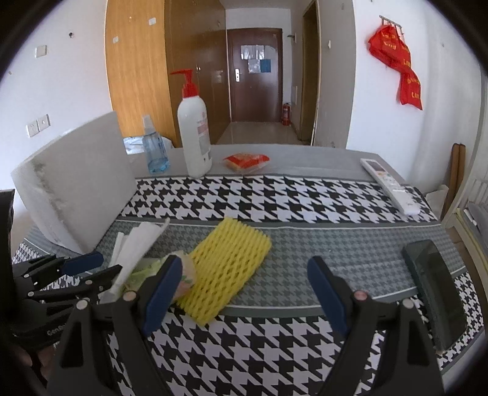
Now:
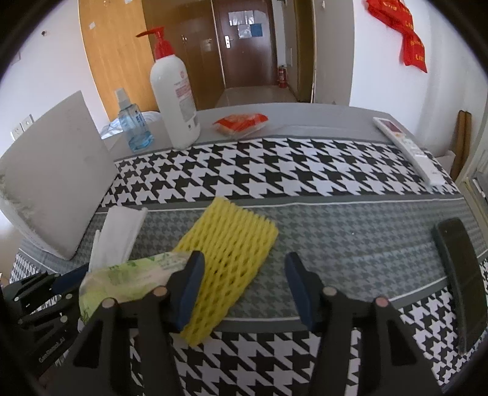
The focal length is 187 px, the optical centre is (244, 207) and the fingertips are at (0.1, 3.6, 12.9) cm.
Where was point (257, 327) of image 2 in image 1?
[252, 313]
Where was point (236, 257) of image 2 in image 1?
[240, 259]
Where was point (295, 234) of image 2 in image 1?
[284, 248]
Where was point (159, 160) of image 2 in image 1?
[175, 185]
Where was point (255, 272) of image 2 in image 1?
[252, 272]
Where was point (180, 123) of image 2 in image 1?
[198, 156]
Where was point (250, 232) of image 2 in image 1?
[251, 243]
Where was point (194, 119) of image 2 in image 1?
[208, 153]
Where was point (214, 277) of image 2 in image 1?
[223, 272]
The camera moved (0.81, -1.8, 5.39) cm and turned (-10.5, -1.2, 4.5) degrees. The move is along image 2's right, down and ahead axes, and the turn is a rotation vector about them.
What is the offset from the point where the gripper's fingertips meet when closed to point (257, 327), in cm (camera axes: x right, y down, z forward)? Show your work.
In image 1: (252, 313)
Lens distortion: too large to triangulate
Depth by eye ~ 11.1 cm
Right of the camera ~ 1.0 cm
Down from the camera ~ 8.4 cm
Offset = (right, down, depth) - fingertips = (1.0, 8.4, 11.1) - (0.1, 3.6, 12.9) = (0.9, 4.8, -1.8) cm
Is that point where the fingertips would close? no
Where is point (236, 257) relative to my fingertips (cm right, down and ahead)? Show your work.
In image 1: (240, 259)
Lens distortion: small
With the camera's turn undone = (240, 259) rotated by (10.5, 1.2, -4.5) degrees = (247, 224)
Parallax in y = 224 - 257 = -33 px
Pixels from centre = 224 - 207 = 17 px
Depth = (focal length * move down - pixels from centre * move ahead) / parallax = (187 * (-1.8) - 17 * 5.39) / (-33) = (-336.6 - 91.63) / (-33) = -428.23 / (-33) = 13.0 cm
Right of the camera = (x - centre x) * depth / focal length = (236 - 244) * 13.0 / 187 = -0.6 cm
Down from the camera = (y - centre y) * depth / focal length = (257 - 207) * 13.0 / 187 = 3.5 cm
Offset = (right, down, depth) - fingertips = (-0.6, 3.5, 13.0) - (0.1, 3.6, 12.9) = (-0.7, -0.1, 0.1) cm
Is that point where the fingertips would close? yes
